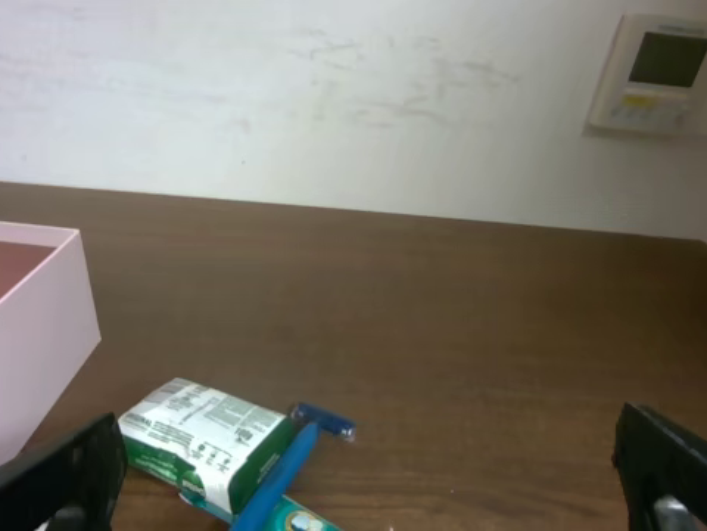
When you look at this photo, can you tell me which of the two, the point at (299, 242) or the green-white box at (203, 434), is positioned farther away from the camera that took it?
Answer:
The point at (299, 242).
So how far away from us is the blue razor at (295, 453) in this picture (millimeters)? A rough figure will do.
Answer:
Approx. 260 mm.
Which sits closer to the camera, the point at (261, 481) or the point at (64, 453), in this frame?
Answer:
The point at (64, 453).
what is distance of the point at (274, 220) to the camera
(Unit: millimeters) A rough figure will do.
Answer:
Approx. 579 mm.
